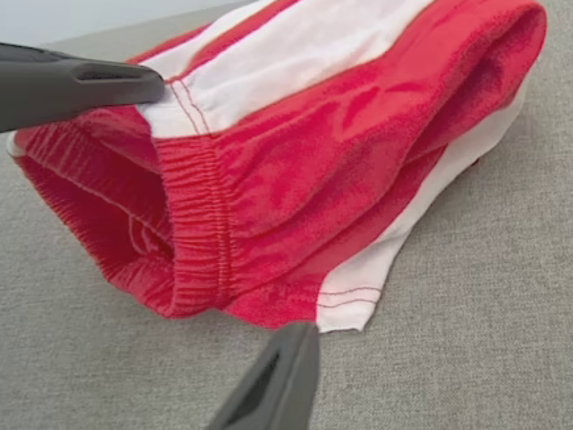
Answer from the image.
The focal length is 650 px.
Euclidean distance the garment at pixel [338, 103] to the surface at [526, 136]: 4 inches
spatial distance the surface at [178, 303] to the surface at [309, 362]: 5 inches
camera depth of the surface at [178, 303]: 9 inches
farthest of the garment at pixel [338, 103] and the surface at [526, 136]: The surface at [526, 136]
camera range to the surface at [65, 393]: 10 inches
